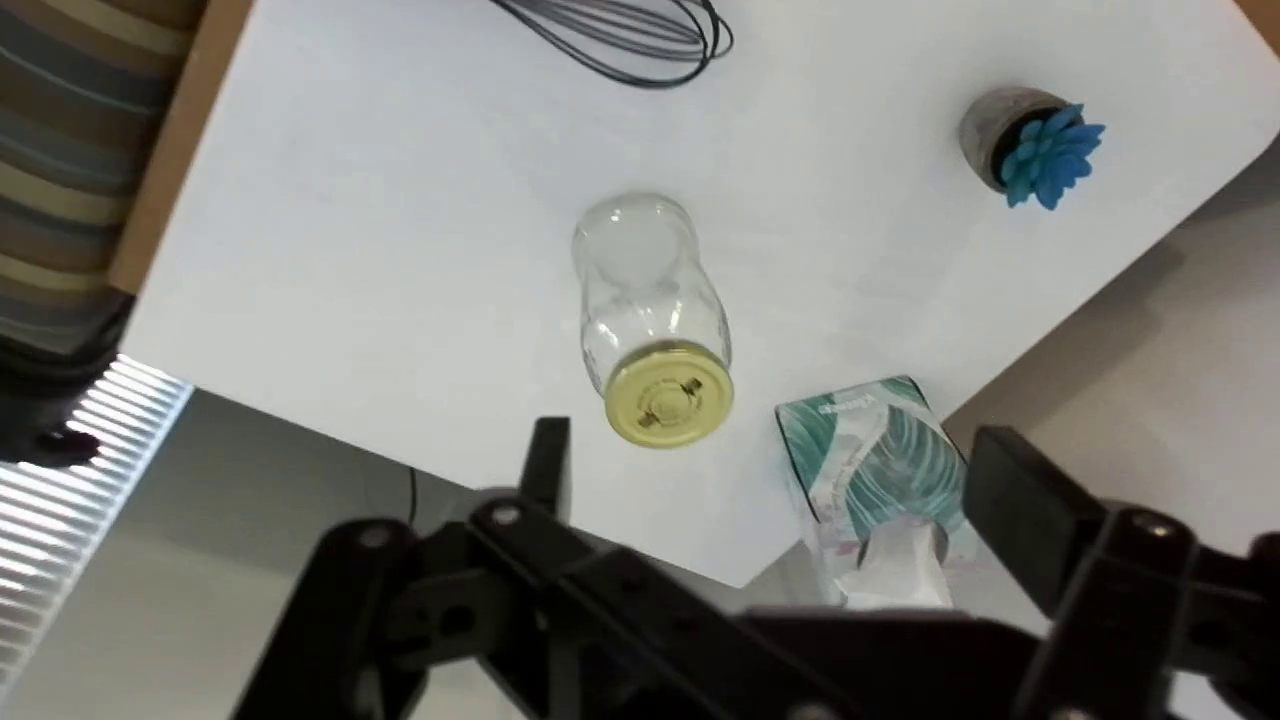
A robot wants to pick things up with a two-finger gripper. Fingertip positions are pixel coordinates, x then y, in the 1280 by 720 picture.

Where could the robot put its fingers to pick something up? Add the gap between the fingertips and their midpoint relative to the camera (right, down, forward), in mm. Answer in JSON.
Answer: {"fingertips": [[583, 384], [748, 349]], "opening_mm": 89, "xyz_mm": [12, 2, 385]}

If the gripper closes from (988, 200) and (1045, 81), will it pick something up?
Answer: Yes

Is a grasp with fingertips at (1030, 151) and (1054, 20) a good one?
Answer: No

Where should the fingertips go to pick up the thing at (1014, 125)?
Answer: [[975, 201], [1081, 83]]

